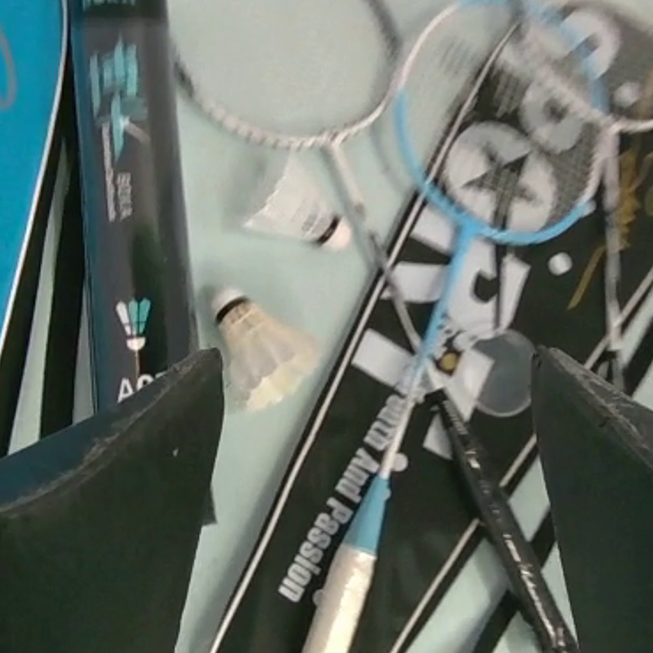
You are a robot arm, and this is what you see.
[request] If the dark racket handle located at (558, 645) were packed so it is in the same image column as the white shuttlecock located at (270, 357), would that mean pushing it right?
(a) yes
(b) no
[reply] (b)
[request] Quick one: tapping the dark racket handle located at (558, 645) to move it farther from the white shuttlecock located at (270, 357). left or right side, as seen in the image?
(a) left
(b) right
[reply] (a)
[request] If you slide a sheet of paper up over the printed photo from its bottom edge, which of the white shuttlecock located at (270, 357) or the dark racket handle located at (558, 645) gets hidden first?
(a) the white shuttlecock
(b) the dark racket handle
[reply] (b)
